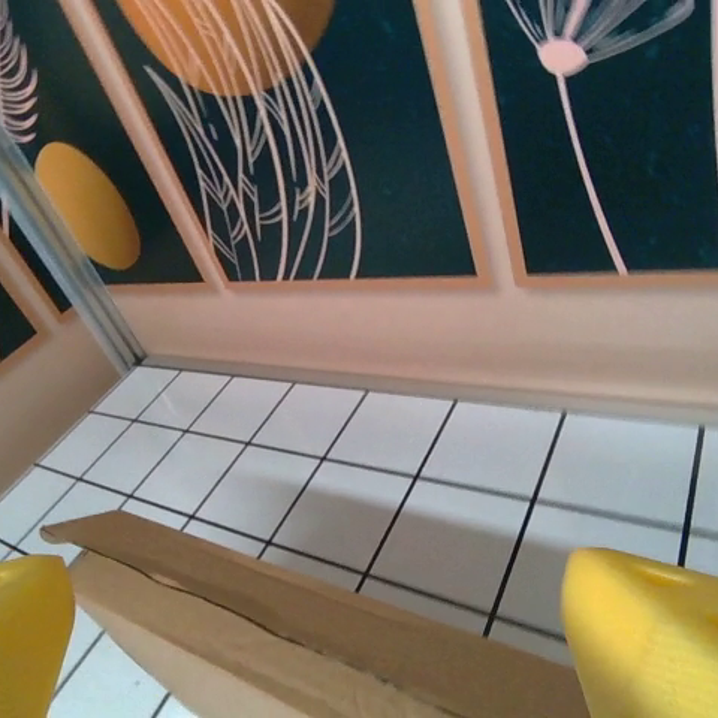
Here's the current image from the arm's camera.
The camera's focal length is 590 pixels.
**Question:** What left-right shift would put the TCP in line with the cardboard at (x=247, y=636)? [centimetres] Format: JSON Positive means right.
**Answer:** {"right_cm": -2.6}

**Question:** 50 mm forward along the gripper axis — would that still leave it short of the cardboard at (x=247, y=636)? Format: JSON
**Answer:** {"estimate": true}

